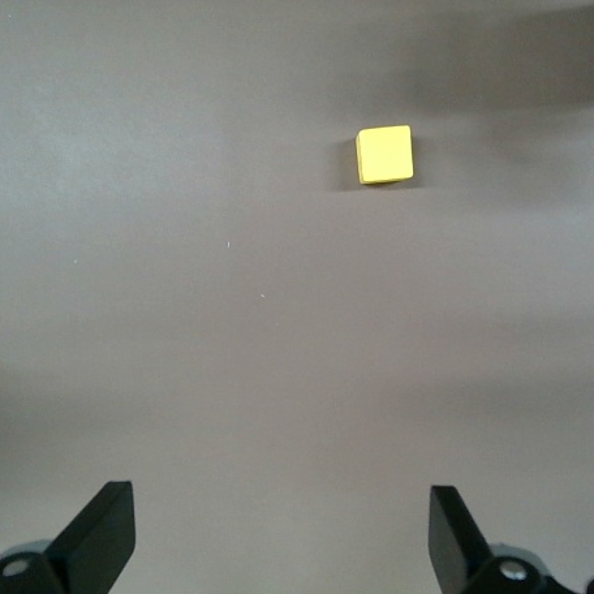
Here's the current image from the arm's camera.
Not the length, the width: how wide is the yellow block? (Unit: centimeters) 5.2
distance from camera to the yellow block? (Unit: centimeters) 48.5
